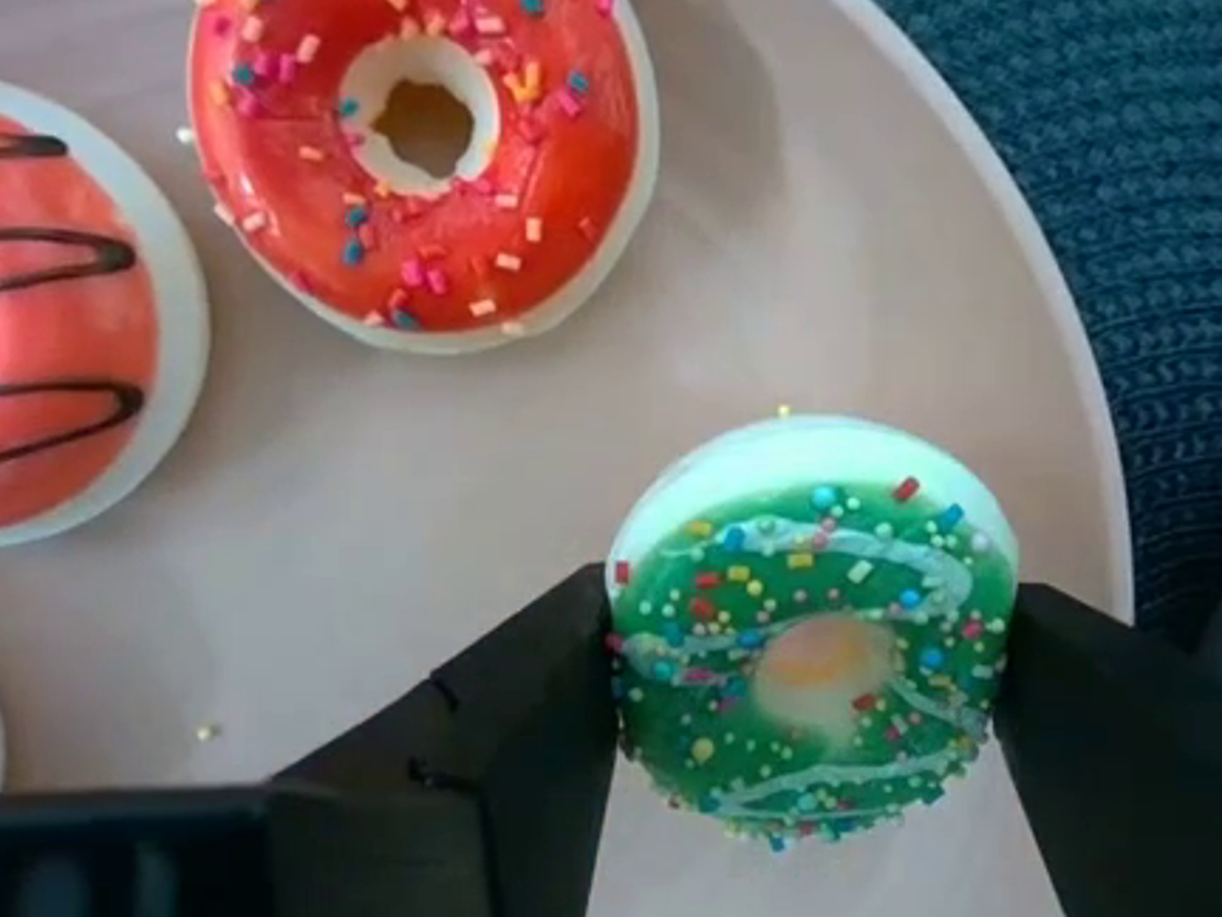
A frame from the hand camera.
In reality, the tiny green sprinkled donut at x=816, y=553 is 4 cm wide.
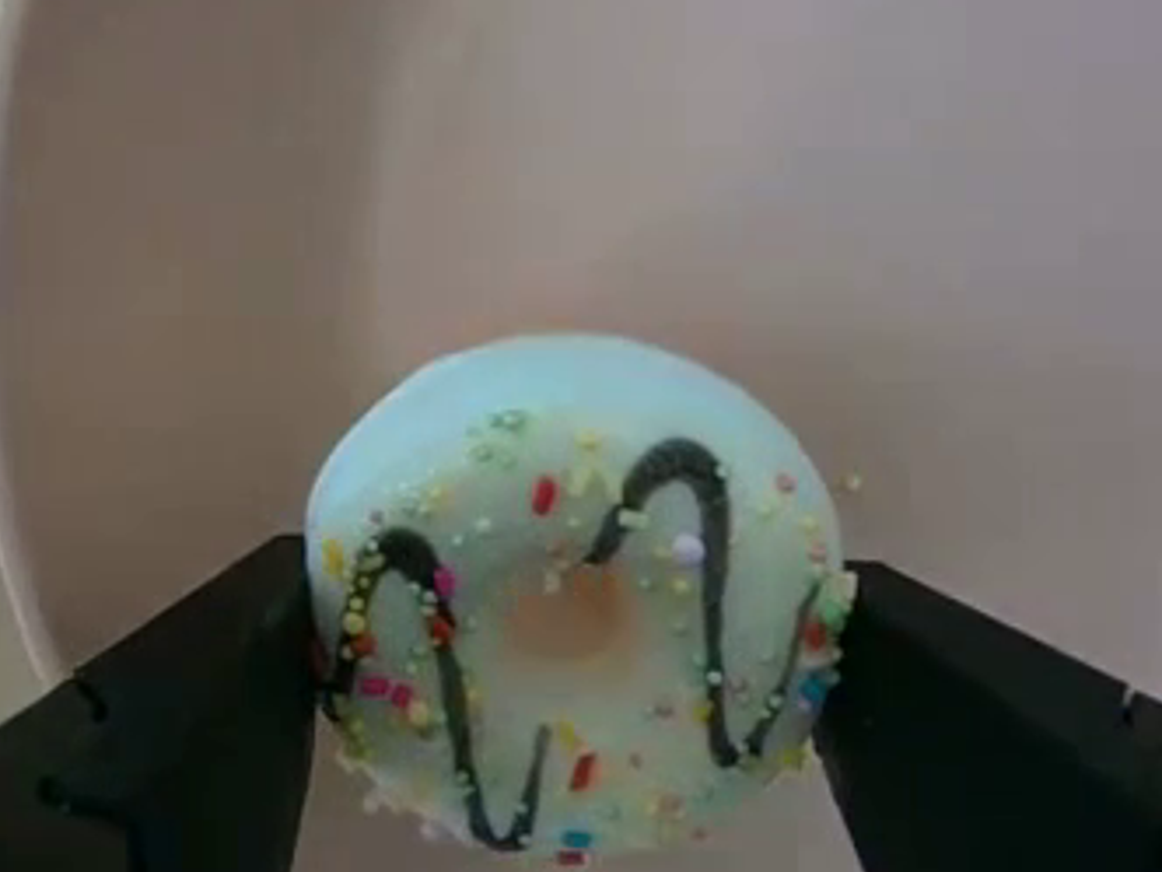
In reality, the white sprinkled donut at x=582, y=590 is 4 cm wide.
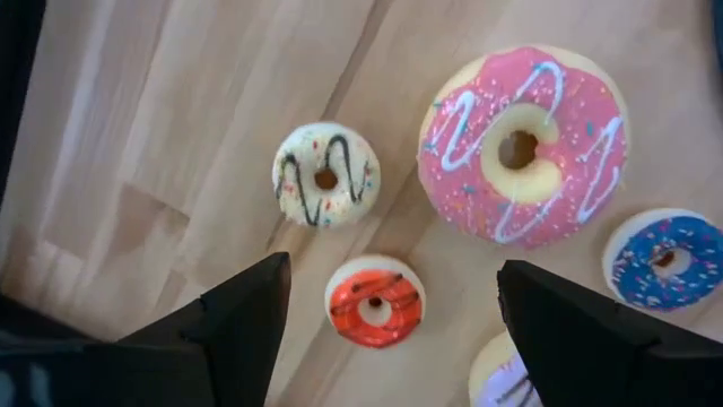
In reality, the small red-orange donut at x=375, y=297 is 5 cm wide.
